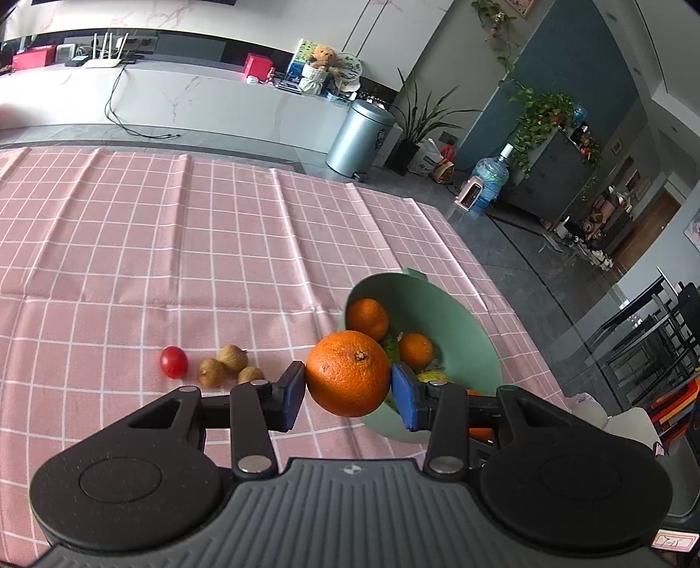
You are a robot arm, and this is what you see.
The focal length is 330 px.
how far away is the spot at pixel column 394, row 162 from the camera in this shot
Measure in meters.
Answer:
Close to 2.05 m.
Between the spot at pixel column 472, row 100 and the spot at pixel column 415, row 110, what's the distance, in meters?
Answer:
About 0.64 m.
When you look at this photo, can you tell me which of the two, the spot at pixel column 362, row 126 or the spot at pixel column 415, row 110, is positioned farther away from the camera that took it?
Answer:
The spot at pixel column 415, row 110 sits farther back.
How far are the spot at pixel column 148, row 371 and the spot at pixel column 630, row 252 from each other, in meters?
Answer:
approx 5.79 m
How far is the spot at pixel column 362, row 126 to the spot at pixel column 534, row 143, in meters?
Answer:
Looks like 1.75 m.
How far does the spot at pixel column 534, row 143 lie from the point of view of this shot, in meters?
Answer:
2.27 m from the camera.
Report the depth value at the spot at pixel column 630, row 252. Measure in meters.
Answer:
The depth is 3.72 m.
